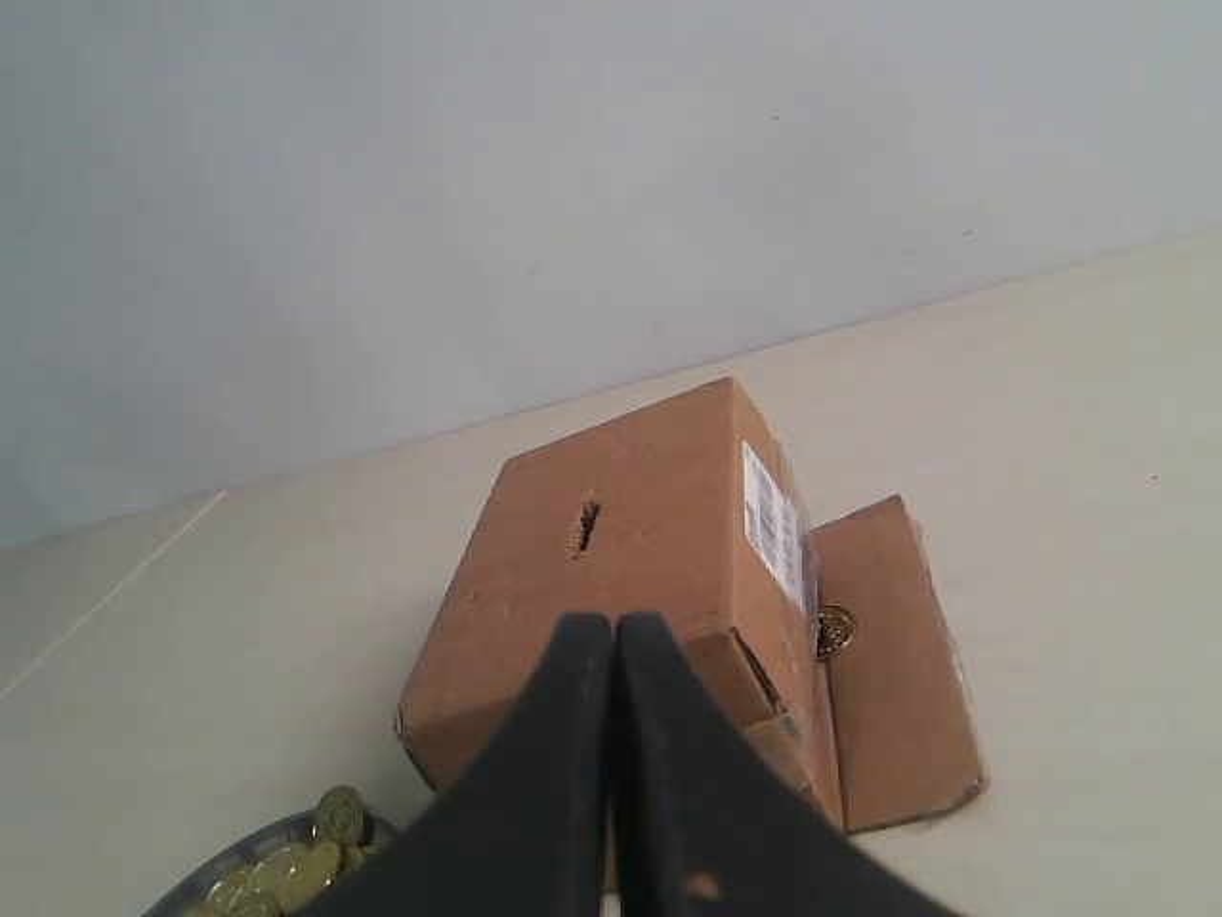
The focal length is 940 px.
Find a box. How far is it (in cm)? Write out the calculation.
Position in the image: (663, 507)
Edge pixels: (458, 569), (944, 622)
Span in pixels = √((944 − 458)² + (622 − 569)²) = 489 px
Real span ≈ 20.8 cm
Depth = focal length × real span ÷ span in pixels = 940 × 20.8 ÷ 489 = 40.0 cm
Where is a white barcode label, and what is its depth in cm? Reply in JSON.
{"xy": [774, 526], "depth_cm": 38.4}
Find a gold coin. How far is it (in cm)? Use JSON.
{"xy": [340, 807], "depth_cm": 46.1}
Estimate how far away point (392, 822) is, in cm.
45.2
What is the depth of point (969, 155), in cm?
58.1
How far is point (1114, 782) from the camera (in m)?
0.309
